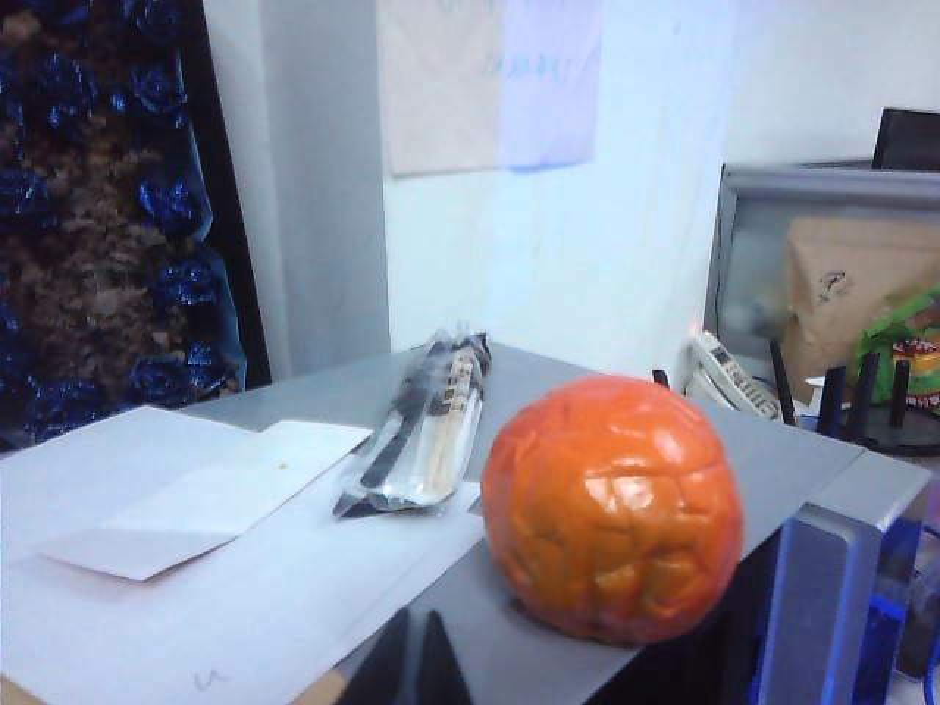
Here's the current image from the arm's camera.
true width of the orange - 7 centimeters.
foreground pick, the microwave vs the orange - The orange.
